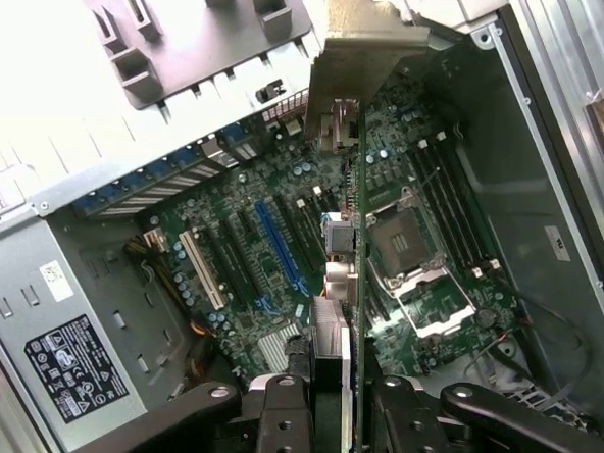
For pixel (43, 162) and pixel (236, 101), which is farther from the camera?
pixel (43, 162)
am i right that pixel (209, 64) is further from camera than pixel (325, 337)
Yes or no?
Yes
Which is the far one, pixel (458, 89) or pixel (2, 341)?
Pixel (458, 89) sits farther back.
How far back from the lens is pixel (22, 180)? Answer in mm.
Close to 286 millimeters.
